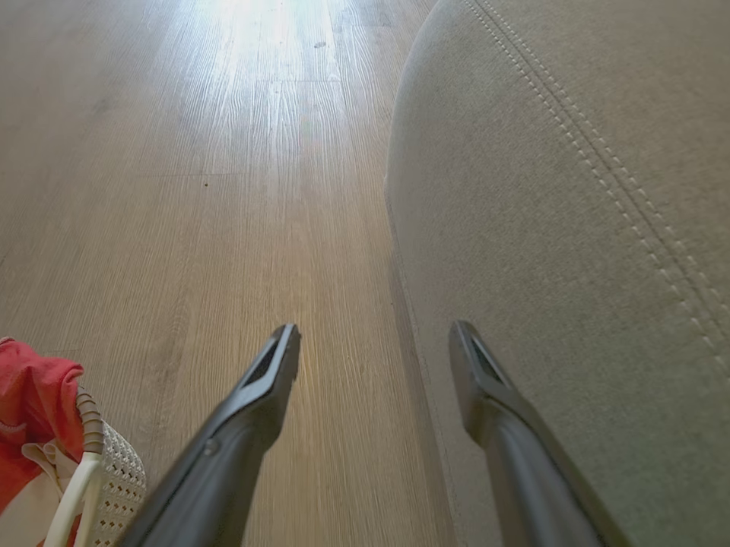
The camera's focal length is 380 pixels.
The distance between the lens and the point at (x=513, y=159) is 0.189 m.
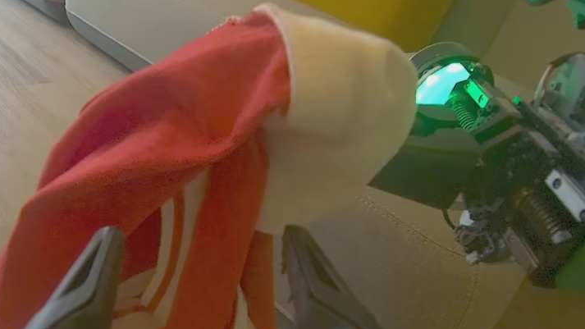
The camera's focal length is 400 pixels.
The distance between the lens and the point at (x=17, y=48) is 1.336 m.
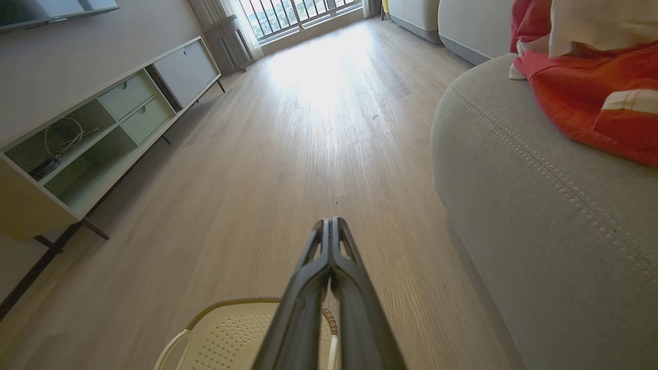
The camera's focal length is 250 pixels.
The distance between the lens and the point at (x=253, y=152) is 1.278 m.
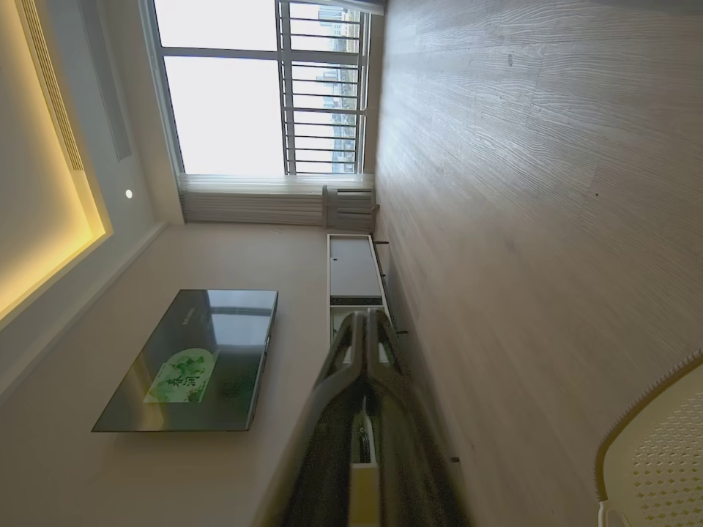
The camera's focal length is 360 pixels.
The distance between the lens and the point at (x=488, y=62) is 1.089 m.
